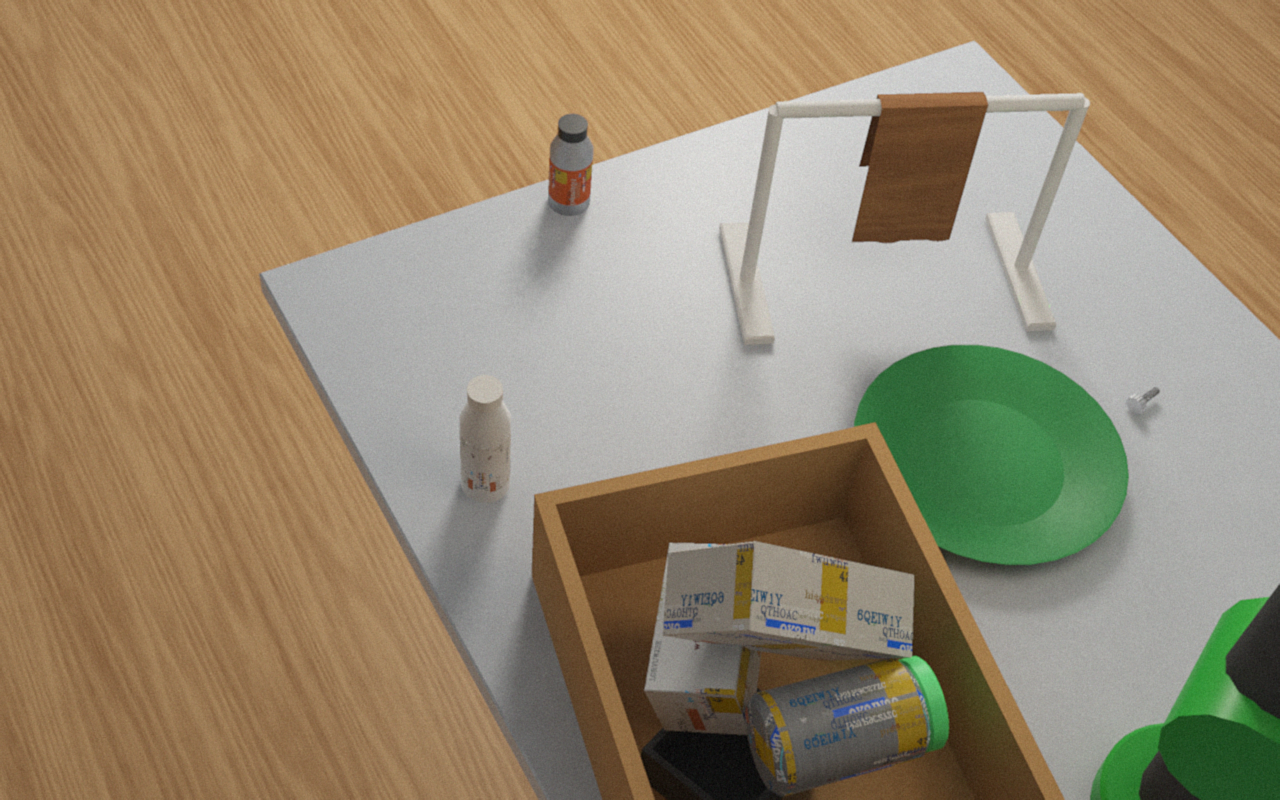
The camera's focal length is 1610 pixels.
The plate at pixel (999, 452) sits 4.9 feet from the camera.
The z-distance from the camera to the bottle at pixel (570, 167) is 5.3 feet.
The distance from the camera to the spot at (665, 514) comes out to 4.4 feet.
